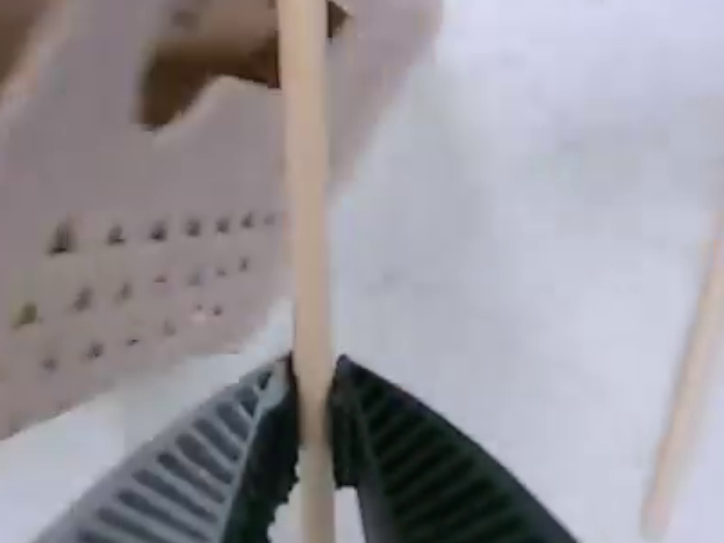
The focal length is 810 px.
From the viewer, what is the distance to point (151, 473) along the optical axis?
0.328 ft

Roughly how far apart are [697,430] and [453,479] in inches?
7.35

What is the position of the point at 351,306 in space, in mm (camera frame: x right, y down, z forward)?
(-4, 12, 267)

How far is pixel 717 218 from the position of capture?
0.246 metres

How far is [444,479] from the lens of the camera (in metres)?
0.103

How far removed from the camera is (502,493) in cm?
9.9

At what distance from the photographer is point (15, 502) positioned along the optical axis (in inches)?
13.46

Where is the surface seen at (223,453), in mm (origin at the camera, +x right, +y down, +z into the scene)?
(-18, 23, 106)

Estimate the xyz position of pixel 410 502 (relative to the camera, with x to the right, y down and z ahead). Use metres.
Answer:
(0.006, 0.028, 0.100)

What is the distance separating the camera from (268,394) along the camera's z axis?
11.9 centimetres

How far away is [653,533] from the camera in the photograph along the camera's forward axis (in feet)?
0.920

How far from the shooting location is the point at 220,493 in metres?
0.099

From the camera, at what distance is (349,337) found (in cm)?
27.0
